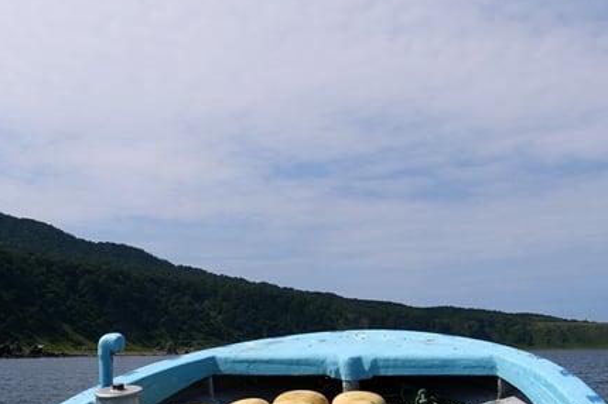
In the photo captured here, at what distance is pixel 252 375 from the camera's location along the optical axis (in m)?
7.90

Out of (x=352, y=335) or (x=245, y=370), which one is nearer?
(x=245, y=370)

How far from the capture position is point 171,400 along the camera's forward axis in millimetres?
7564

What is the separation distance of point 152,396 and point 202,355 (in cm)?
124

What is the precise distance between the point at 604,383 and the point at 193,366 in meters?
59.9

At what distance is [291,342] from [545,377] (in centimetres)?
358

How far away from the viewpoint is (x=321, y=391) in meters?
8.09

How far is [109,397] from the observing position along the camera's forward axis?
14.1ft

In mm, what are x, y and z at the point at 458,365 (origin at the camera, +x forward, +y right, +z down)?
(7551, 1607, 1702)

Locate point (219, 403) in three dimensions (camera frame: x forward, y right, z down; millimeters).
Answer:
(7868, -896, 2157)

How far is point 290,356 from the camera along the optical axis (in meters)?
7.85

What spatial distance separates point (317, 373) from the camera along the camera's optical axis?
7724 mm

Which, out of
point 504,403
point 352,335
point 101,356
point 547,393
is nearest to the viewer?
point 101,356

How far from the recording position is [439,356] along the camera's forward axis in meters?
7.56

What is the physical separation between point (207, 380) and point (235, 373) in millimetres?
344

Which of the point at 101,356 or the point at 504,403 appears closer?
the point at 101,356

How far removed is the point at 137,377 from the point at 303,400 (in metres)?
1.56

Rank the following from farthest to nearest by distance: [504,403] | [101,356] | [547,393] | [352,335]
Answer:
[352,335], [504,403], [547,393], [101,356]

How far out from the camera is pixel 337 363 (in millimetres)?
7690

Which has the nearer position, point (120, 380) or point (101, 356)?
point (101, 356)

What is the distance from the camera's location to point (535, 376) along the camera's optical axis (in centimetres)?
641

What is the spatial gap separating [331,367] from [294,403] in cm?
173

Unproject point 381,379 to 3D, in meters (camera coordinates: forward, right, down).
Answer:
(8.08, 0.85, 1.97)
